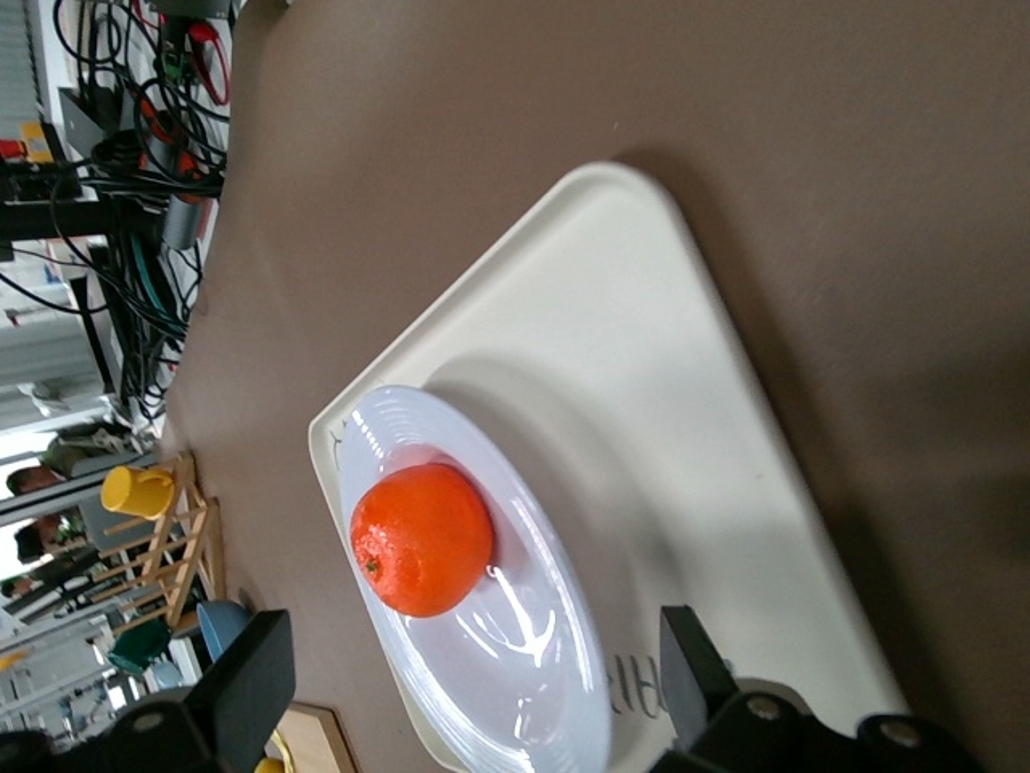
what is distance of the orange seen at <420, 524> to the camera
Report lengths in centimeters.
29.1cm.
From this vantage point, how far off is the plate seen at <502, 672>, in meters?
0.359m.
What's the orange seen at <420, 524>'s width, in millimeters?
67mm.
